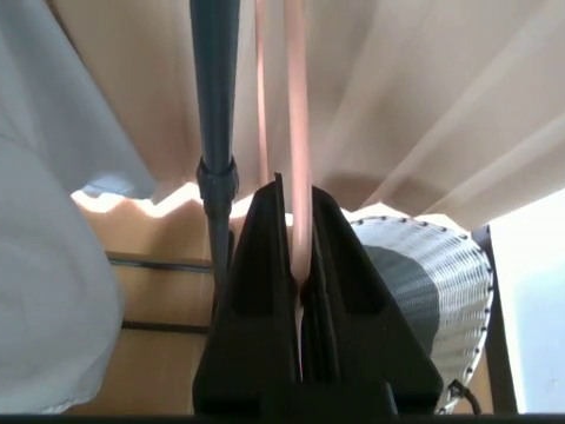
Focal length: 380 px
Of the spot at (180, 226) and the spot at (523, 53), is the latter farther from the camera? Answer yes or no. no
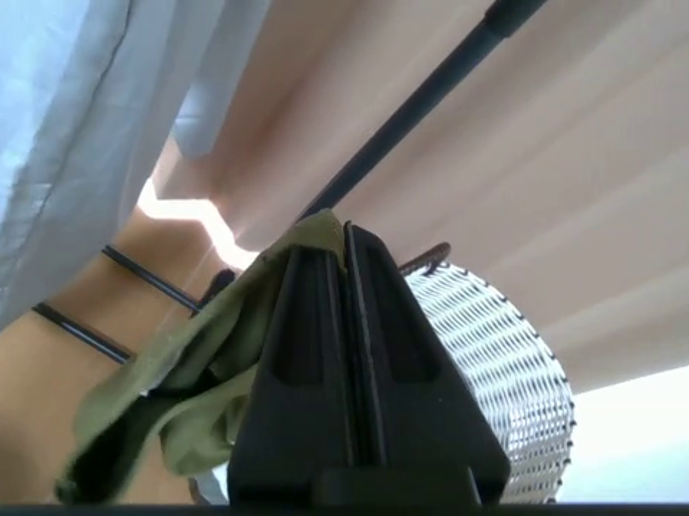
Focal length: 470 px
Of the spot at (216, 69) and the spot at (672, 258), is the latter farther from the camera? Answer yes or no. yes
